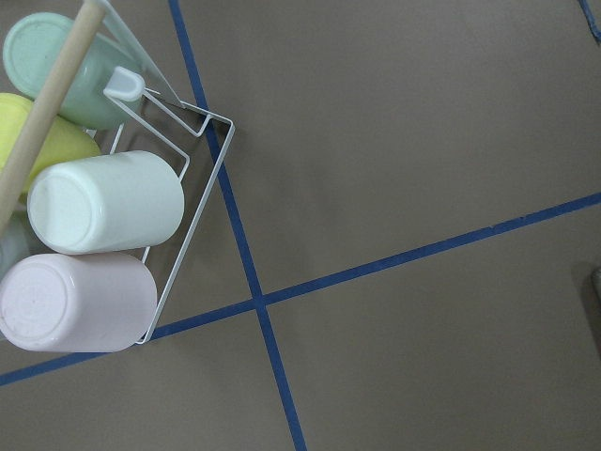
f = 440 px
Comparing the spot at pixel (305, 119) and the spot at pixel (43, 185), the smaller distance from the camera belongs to the spot at pixel (43, 185).
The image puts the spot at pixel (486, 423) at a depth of 15.9 inches.
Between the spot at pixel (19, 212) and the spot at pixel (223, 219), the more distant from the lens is the spot at pixel (223, 219).
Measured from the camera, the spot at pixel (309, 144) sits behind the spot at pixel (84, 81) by 5.4 inches.
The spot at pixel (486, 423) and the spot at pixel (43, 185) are 16.3 inches apart.
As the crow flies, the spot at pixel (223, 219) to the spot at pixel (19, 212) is 6.9 inches.
